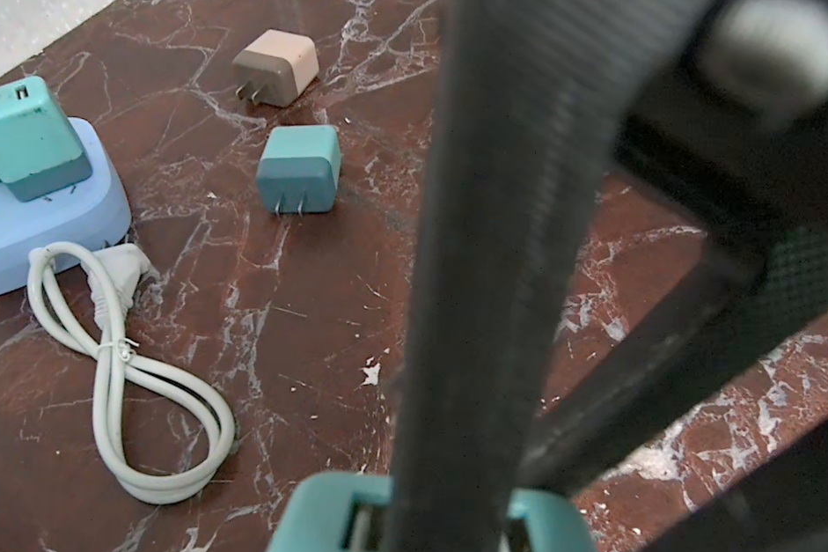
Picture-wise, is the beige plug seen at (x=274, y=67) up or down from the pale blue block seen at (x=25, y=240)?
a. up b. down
a.
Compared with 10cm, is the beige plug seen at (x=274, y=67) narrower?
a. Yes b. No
a.
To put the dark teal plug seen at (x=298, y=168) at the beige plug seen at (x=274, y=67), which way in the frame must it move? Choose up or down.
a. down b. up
b.
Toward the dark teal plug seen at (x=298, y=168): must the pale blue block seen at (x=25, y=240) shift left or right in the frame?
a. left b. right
b.
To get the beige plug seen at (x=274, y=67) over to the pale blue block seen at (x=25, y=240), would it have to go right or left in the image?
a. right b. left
b.
